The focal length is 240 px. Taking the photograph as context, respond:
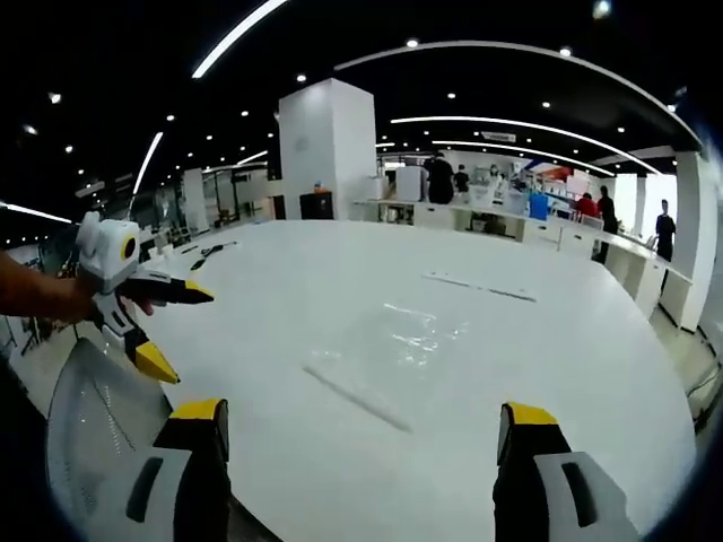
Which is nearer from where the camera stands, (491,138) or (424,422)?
(424,422)

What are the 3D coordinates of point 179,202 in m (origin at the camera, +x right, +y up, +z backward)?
(-4.735, 2.276, -4.457)

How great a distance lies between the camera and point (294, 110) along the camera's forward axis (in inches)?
94.94

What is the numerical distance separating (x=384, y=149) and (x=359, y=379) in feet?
20.818

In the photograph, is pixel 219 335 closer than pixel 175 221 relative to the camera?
Yes

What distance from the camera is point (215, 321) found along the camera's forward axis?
0.444m

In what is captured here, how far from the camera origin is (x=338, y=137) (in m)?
2.337

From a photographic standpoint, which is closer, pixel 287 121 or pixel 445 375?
pixel 445 375

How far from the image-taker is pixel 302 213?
2761 millimetres

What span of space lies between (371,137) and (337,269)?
292.8 centimetres

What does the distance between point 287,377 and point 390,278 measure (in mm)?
375

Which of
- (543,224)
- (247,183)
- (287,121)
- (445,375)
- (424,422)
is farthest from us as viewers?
(247,183)

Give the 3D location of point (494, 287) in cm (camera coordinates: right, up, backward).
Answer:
(32.6, 0.9, -53.3)

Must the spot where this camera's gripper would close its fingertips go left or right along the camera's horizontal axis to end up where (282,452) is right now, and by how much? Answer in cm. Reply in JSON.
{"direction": "left", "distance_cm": 9.8}

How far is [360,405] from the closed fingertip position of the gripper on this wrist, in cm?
16.2

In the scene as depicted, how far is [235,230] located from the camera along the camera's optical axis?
1516 mm

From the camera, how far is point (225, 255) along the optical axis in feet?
3.011

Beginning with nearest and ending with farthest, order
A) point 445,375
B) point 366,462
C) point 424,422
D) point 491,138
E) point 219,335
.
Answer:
point 366,462 < point 424,422 < point 445,375 < point 219,335 < point 491,138

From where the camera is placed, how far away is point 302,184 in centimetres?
280.4

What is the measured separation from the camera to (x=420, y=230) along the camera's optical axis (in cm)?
110.6

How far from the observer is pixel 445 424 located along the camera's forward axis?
23.0 centimetres

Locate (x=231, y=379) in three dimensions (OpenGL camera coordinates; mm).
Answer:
(-196, -132, -297)

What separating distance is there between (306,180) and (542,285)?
287.2 cm

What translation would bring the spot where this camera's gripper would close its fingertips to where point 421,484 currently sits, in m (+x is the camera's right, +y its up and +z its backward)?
(0.044, -0.129, -0.039)

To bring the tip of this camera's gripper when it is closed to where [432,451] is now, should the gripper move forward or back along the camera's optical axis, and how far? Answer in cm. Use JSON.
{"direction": "forward", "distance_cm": 7.3}

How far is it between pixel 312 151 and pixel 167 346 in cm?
284.8

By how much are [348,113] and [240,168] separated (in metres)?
4.317
